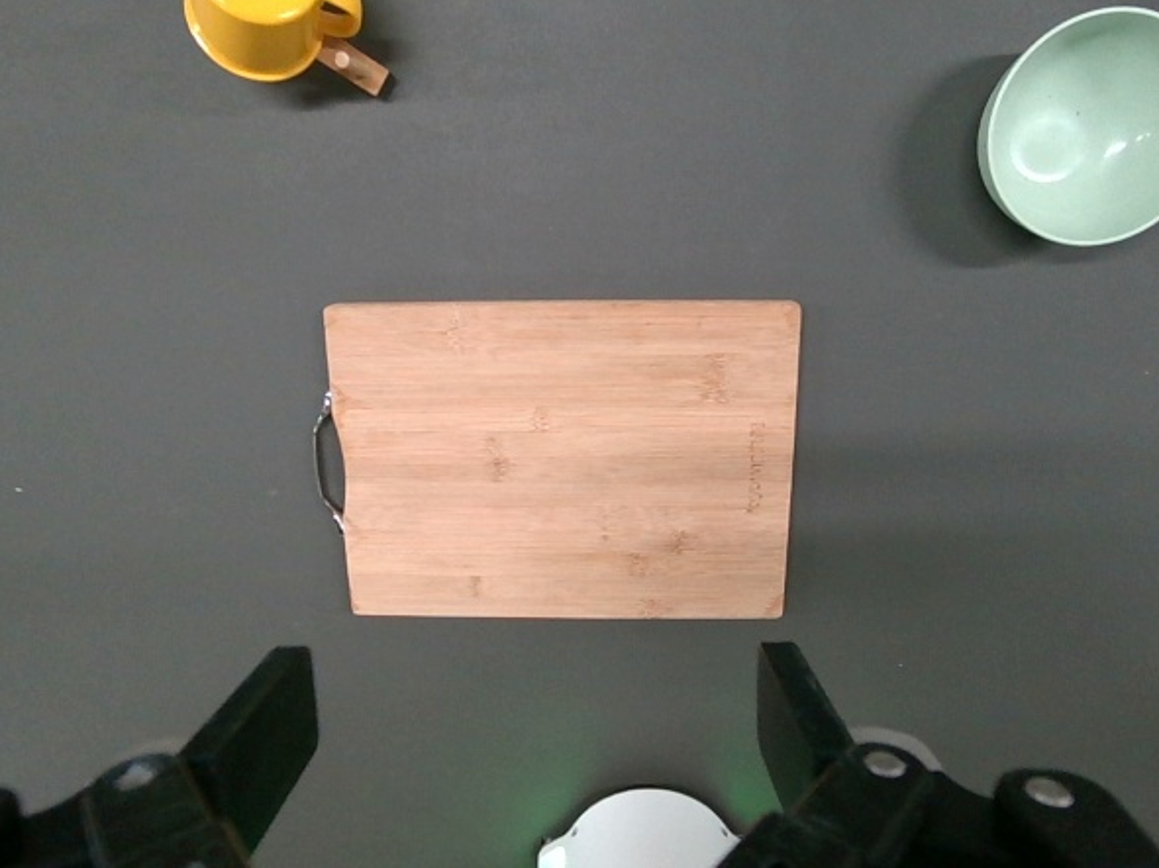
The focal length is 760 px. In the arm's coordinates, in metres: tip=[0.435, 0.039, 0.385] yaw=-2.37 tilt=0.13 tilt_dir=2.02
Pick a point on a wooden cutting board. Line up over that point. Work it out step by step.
Wooden cutting board: at (555, 457)
Spot straight below the gripper: (594, 379)
Error right in the picture ≈ -0.030 m
Error up in the picture ≈ -0.058 m
Picture right, in the arm's axes = (cos(yaw), sin(yaw)) = (cos(-2.37), sin(-2.37)) = (-0.717, -0.697)
Picture up, in the arm's axes = (-sin(yaw), cos(yaw)) = (0.697, -0.717)
Move = error right * picture right + error up * picture up = -0.030 * (-0.717, -0.697) + (-0.058) * (0.697, -0.717) = (-0.019, 0.062) m
Goal = tip + move = (0.435, 0.039) + (-0.019, 0.062) = (0.416, 0.101) m
Length of the move = sqrt((-0.019)^2 + 0.062^2) = 0.065 m
Lined up before the move (within 0.02 m)? 0.065 >= 0.02, so no
